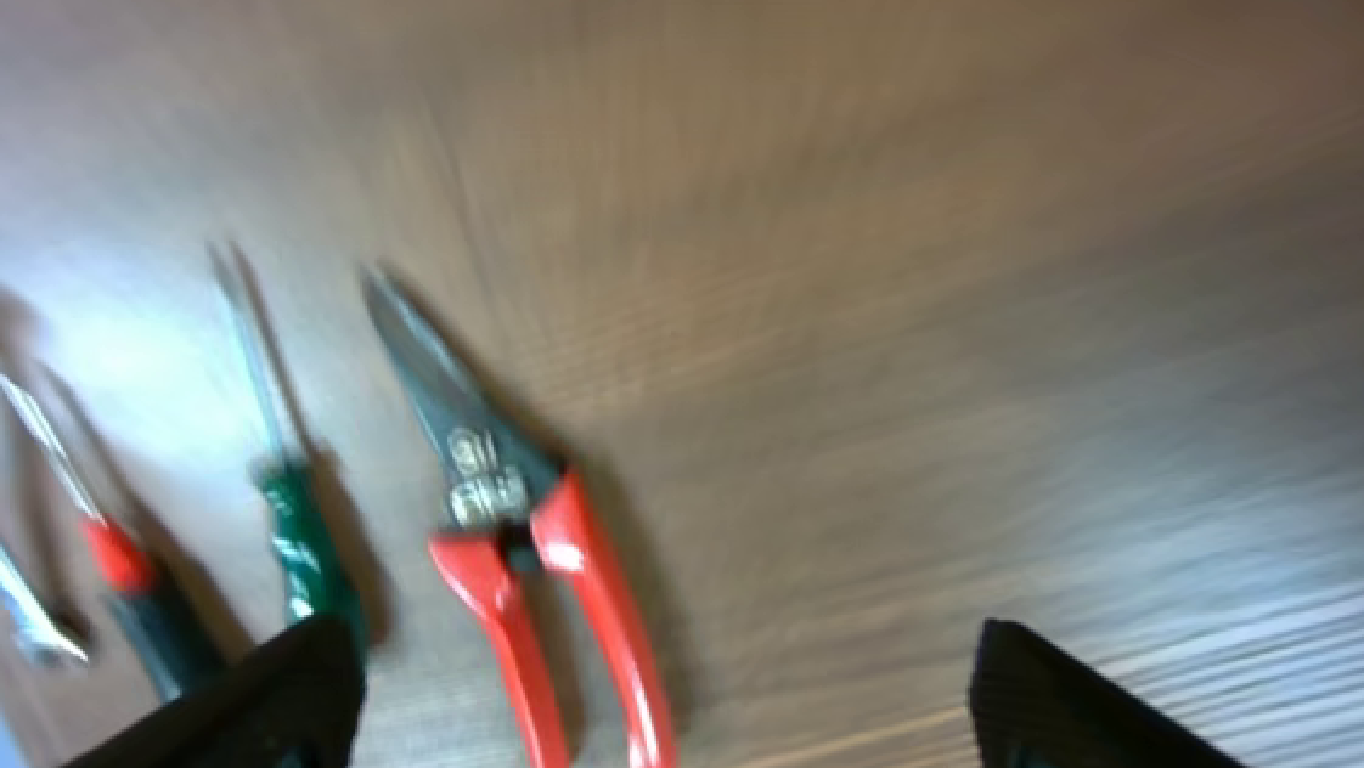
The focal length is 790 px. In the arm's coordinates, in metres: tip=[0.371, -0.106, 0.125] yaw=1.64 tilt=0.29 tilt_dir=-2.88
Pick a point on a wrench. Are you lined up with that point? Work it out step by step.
Wrench: pixel (47, 642)
Going straight down, the gripper lands at: (692, 418)
Offset right in the picture ≈ -0.210 m
Offset up in the picture ≈ -0.081 m
Picture right, in the arm's axes = (cos(yaw), sin(yaw)) = (cos(1.64), sin(1.64)) = (-0.069, 0.998)
Picture up, in the arm's axes = (-sin(yaw), cos(yaw)) = (-0.998, -0.069)
Move = offset right * picture right + offset up * picture up = -0.210 * (-0.069, 0.998) + (-0.081) * (-0.998, -0.069) = (0.095, -0.204) m
New position = tip + move = (0.371, -0.106) + (0.095, -0.204) = (0.466, -0.310) m
Distance to move = sqrt(0.095^2 + (-0.204)^2) = 0.225 m
Lined up (within 0.02 m)? 0.225 >= 0.02, so no
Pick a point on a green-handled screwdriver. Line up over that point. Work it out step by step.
Green-handled screwdriver: pixel (322, 594)
Going straight down, the gripper lands at: (692, 418)
Offset right in the picture ≈ -0.110 m
Offset up in the picture ≈ -0.055 m
Picture right, in the arm's axes = (cos(yaw), sin(yaw)) = (cos(1.64), sin(1.64)) = (-0.069, 0.998)
Picture up, in the arm's axes = (-sin(yaw), cos(yaw)) = (-0.998, -0.069)
Move = offset right * picture right + offset up * picture up = -0.110 * (-0.069, 0.998) + (-0.055) * (-0.998, -0.069) = (0.062, -0.106) m
New position = tip + move = (0.371, -0.106) + (0.062, -0.106) = (0.433, -0.212) m
Distance to move = sqrt(0.062^2 + (-0.106)^2) = 0.123 m
Lined up to begin with (within 0.02 m)? 0.123 >= 0.02, so no
